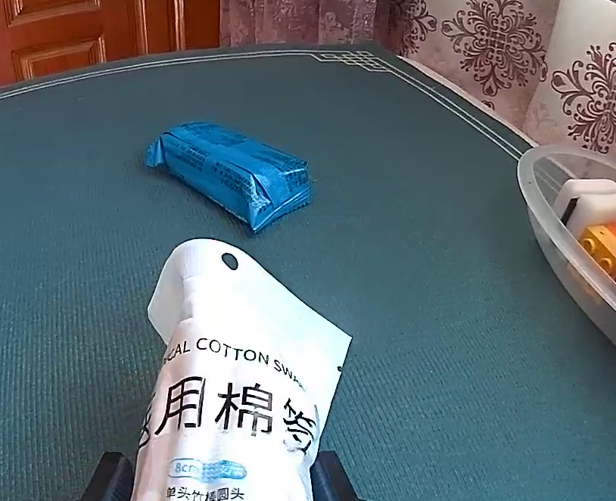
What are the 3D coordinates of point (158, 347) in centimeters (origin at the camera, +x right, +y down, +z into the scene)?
(-5.7, 3.7, 17.0)

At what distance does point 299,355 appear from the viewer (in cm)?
12.1

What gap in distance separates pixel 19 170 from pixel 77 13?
0.72m

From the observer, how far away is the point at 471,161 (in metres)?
0.34

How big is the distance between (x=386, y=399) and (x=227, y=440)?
0.09 m

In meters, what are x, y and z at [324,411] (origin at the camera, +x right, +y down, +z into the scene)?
(0.005, 0.041, 0.116)

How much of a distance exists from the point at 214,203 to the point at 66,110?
0.20 meters

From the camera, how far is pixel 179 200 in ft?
0.81

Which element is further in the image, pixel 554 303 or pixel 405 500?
pixel 554 303

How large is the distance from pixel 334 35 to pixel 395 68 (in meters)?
0.11

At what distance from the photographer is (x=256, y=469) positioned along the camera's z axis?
0.08 m

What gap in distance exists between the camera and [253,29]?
0.62 m

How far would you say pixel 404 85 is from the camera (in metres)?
0.46

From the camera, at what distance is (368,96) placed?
41.2cm

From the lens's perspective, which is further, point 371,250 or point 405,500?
point 371,250

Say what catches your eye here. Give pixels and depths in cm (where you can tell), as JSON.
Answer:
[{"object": "blue foil-wrapped packet", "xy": [228, 173], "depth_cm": 23.4}, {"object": "clear round plastic bowl", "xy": [542, 188]}]

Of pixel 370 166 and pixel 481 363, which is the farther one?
pixel 370 166

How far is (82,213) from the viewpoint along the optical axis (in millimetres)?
232
